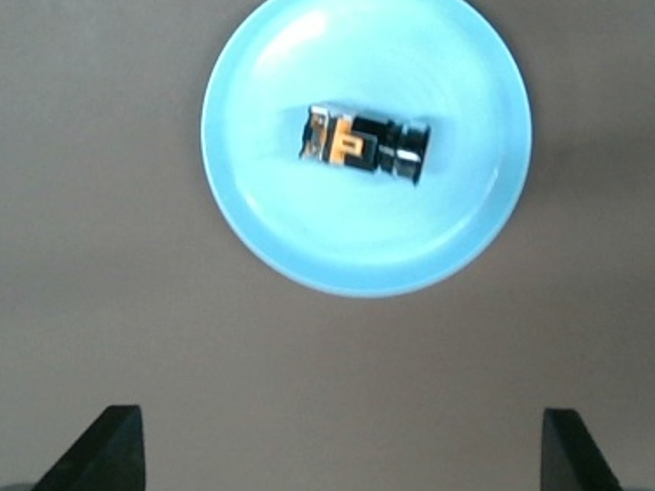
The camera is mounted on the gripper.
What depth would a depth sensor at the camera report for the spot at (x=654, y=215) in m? 0.392 m
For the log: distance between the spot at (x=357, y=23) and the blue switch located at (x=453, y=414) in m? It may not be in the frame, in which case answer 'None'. None
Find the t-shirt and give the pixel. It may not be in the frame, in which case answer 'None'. None
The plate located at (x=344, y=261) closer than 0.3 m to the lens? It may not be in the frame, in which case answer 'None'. no
